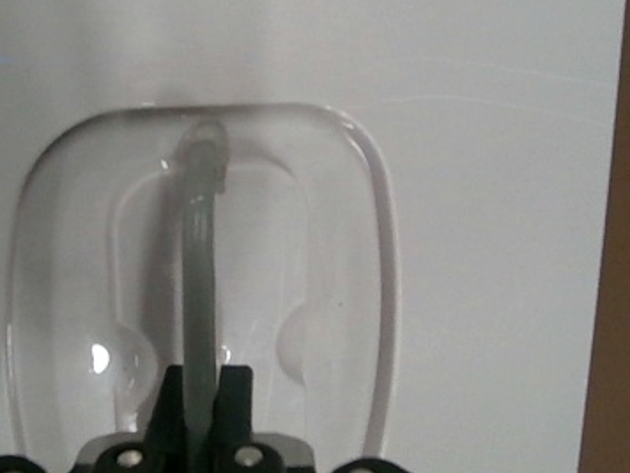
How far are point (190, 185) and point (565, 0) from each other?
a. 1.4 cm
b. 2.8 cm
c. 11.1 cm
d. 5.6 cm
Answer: c. 11.1 cm
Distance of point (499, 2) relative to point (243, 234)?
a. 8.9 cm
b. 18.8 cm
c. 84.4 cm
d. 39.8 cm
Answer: a. 8.9 cm
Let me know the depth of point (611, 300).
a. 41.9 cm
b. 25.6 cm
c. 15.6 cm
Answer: a. 41.9 cm
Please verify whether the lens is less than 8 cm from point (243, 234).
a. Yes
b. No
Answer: b. No
